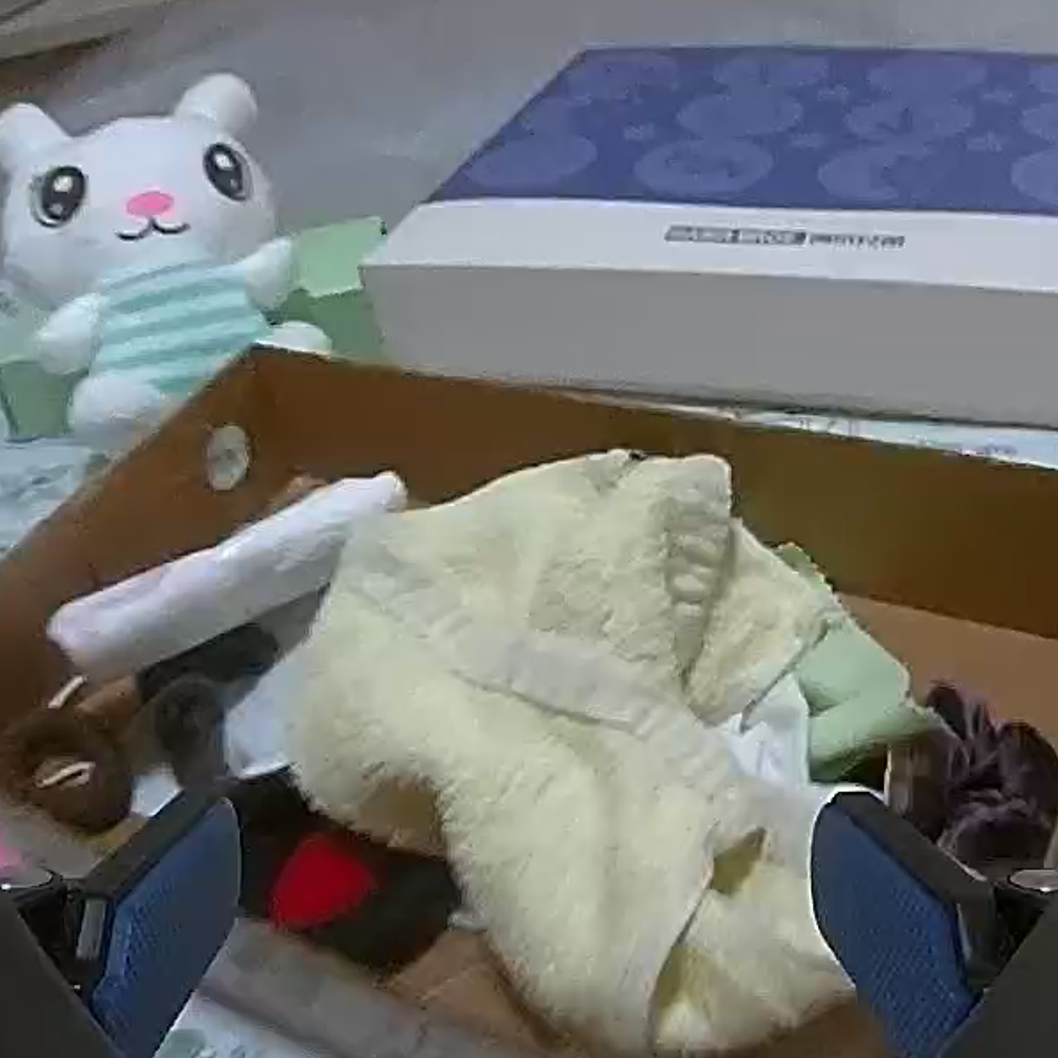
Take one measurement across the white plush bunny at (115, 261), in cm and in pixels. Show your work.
Physical size ≈ 11.5 cm
Endpoints: (23, 290), (274, 213)
Size in pixels = √((274 − 23)² + (290 − 213)²) = 263 px
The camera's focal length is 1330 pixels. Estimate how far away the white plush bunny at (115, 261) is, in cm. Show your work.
Depth = focal length × physical size ÷ size in pixels = 1330 × 11.5 ÷ 263 = 58.2 cm
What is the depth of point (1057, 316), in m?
0.449
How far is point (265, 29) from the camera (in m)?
1.105
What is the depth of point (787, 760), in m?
0.315
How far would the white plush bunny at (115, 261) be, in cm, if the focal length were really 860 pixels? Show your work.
Depth = focal length × physical size ÷ size in pixels = 860 × 11.5 ÷ 263 = 37.6 cm
